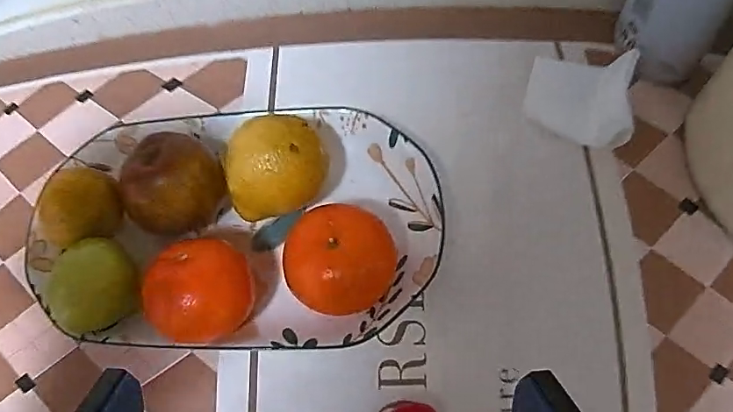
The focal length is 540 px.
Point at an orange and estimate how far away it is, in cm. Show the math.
Location: (341, 254)
Endpoints: (288, 235), (389, 285)
Size in pixels = sqrt((389 - 288)**2 + (285 - 235)**2) = 113 px
Physical size ~ 6.0 cm
Distance = focal length * physical size / size in pixels = 540 * 6.0 / 113 = 28.7 cm
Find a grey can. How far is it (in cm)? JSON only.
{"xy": [658, 21], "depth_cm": 31.9}
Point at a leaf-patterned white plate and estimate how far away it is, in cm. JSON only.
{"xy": [380, 171], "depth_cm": 34.5}
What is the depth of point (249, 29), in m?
0.426
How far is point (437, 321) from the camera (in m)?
0.317
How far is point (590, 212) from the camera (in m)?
0.333
